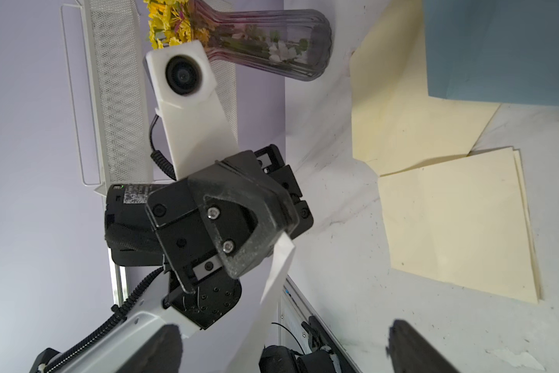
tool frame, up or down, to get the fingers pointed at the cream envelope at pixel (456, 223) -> down
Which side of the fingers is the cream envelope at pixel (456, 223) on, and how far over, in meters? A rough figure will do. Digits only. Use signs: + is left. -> -0.16
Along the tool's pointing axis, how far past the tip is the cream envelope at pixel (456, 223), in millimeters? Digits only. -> 137
